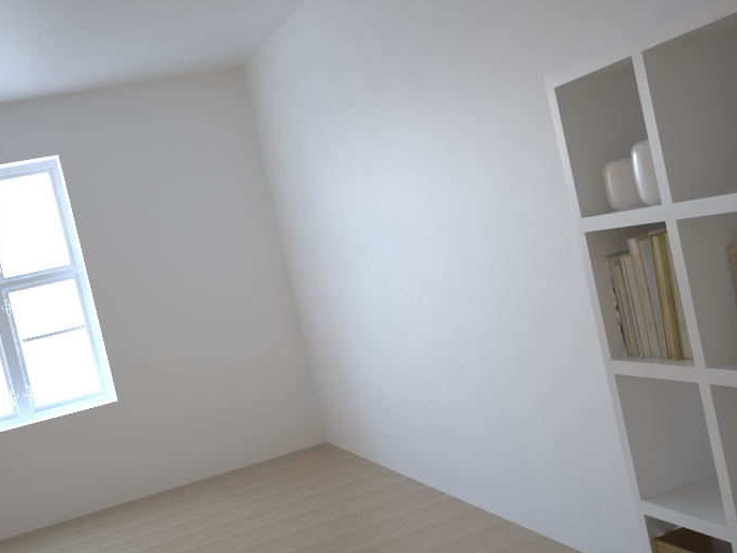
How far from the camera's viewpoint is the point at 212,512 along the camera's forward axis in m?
5.73

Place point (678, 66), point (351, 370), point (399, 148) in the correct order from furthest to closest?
1. point (351, 370)
2. point (399, 148)
3. point (678, 66)

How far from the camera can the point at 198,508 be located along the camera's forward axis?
232 inches

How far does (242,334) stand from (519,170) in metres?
3.64

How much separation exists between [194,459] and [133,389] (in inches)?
25.7

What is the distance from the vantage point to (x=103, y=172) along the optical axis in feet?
21.4

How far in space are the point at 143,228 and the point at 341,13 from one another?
8.03 ft

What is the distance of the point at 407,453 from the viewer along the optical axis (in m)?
5.45

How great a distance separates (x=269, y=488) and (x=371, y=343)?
1.21 metres

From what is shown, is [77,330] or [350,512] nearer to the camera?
[350,512]

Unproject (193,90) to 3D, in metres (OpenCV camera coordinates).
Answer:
(-1.23, -1.31, 6.76)

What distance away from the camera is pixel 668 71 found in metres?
2.29

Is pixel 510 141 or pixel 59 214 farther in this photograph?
pixel 59 214

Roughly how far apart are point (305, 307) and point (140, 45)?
2.14m

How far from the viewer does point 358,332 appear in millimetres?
5783

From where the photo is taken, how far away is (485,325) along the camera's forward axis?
416 centimetres

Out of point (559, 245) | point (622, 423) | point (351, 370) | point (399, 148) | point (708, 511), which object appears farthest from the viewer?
point (351, 370)

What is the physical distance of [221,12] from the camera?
5.24m

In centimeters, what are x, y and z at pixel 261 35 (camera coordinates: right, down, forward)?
(-67, -151, 601)

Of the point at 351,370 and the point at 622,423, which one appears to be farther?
the point at 351,370

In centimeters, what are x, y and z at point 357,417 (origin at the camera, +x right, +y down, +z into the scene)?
(-7, 92, 619)

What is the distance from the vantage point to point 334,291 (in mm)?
6038

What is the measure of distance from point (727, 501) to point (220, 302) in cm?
487
